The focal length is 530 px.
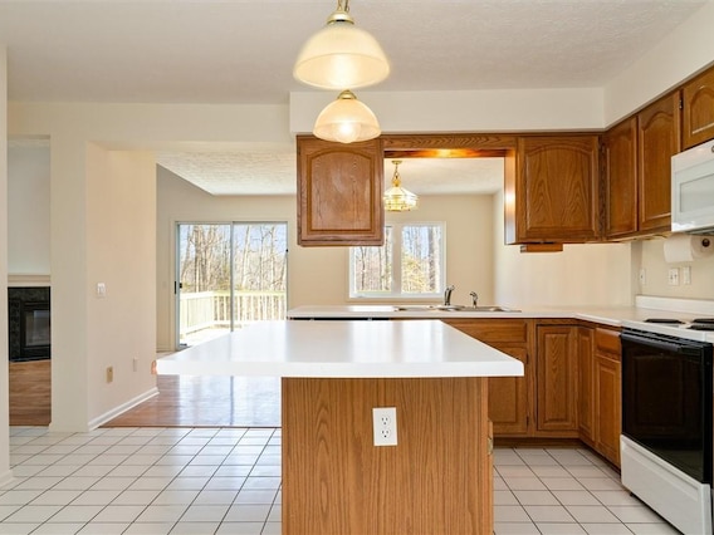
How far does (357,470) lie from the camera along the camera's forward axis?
172 centimetres

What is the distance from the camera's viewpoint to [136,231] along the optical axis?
14.9 feet

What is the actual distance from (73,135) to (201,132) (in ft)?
3.01

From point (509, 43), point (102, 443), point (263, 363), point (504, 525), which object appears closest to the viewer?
point (263, 363)

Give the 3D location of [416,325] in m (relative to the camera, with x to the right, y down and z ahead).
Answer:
(0.28, 0.27, 2.47)

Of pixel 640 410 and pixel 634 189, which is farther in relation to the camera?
pixel 634 189

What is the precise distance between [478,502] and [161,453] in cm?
227

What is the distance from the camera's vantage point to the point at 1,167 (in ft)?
9.13

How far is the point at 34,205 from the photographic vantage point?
23.2ft

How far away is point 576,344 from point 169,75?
3.06 metres

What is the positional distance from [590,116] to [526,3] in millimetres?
1385

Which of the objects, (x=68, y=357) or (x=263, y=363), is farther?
(x=68, y=357)

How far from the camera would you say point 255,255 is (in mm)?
7756

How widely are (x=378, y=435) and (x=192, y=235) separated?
6.60 m

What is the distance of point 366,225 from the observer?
3.62 metres

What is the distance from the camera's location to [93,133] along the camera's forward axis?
378 cm

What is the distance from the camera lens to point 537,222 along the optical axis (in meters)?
3.62

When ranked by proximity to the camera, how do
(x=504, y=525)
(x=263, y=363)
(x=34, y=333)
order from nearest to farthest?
(x=263, y=363) < (x=504, y=525) < (x=34, y=333)

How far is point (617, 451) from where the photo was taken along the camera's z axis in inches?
112

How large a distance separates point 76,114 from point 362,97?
2.08m

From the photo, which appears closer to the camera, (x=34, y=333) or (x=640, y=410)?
(x=640, y=410)

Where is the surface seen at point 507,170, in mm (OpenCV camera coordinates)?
(1108, -719, 3895)

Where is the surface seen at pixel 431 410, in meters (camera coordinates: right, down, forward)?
(0.24, 0.47, 1.72)
